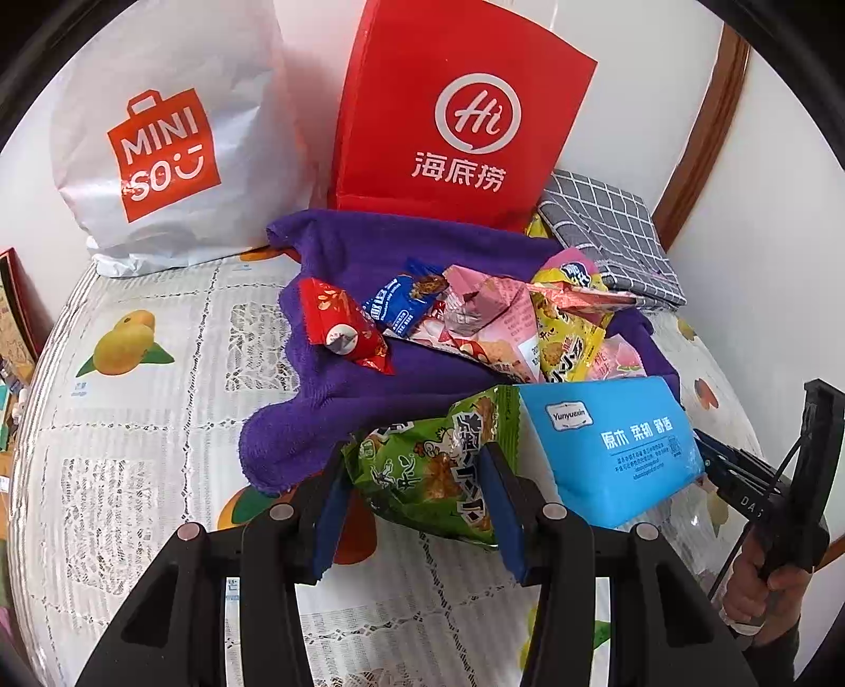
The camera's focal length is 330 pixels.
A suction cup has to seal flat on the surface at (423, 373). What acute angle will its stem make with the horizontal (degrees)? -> about 84 degrees
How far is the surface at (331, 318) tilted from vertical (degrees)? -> about 87 degrees
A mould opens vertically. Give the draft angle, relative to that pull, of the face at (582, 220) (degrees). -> about 81 degrees
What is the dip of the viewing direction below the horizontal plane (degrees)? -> about 45 degrees
